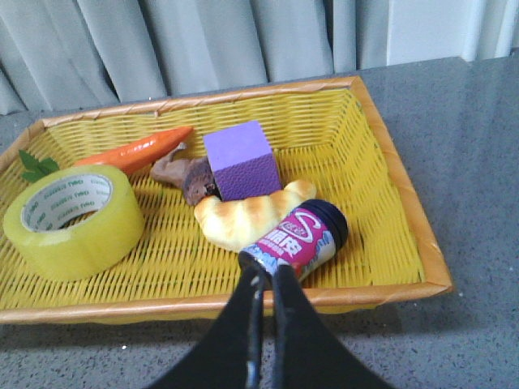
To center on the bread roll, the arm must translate left.
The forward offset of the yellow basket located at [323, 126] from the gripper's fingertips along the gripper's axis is thirty-five centimetres.
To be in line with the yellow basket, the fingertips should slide seven centimetres to the right.
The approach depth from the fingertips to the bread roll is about twenty-one centimetres.
